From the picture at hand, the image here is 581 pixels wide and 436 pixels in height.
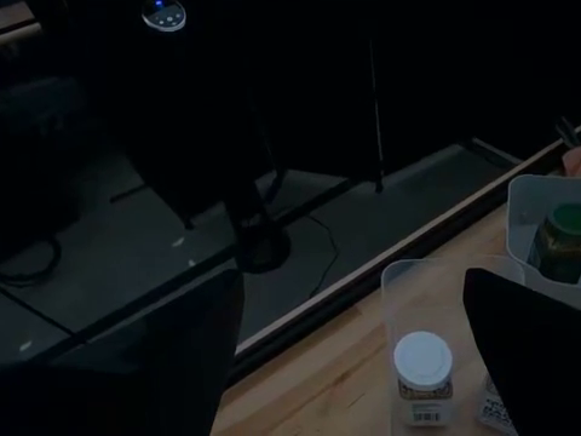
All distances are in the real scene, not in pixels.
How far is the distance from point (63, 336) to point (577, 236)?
181.2 cm

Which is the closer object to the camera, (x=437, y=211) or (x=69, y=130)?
(x=437, y=211)

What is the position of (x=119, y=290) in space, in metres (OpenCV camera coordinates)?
(-0.741, 0.314, 1.761)

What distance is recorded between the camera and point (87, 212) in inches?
87.41

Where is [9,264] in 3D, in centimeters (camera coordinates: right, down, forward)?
(-139.3, 23.2, 204.7)

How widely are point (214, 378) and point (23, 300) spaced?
2132 mm

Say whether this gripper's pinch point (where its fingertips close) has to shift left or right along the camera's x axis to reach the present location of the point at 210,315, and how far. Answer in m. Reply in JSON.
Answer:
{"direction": "left", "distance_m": 0.035}

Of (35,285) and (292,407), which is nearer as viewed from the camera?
(292,407)

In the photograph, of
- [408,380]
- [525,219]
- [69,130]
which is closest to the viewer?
[408,380]

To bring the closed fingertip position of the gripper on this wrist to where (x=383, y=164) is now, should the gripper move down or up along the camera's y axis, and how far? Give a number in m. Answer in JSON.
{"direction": "up", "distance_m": 0.266}

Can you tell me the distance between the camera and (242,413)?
0.412m

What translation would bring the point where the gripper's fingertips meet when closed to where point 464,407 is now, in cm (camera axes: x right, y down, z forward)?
(14.8, 16.3, 25.3)

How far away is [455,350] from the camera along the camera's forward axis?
40.2 centimetres

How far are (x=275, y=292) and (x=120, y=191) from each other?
1.247 metres

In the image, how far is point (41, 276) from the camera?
6.284 feet

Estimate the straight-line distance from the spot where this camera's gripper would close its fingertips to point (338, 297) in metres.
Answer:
0.373

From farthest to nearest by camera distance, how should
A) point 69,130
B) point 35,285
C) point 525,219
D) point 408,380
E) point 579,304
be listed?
point 69,130 → point 35,285 → point 525,219 → point 579,304 → point 408,380

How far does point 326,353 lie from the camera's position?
43.8 centimetres

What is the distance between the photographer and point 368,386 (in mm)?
400

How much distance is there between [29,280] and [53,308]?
26.7cm

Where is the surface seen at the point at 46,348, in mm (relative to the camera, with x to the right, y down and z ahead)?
(-962, 516, 1616)

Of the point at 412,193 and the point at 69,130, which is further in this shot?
the point at 69,130

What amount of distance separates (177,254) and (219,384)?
1.822 m

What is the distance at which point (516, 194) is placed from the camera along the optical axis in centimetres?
44.6

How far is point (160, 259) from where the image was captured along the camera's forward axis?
6.018 feet

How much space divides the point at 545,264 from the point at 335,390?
0.835 feet

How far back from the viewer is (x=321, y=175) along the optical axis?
6.579ft
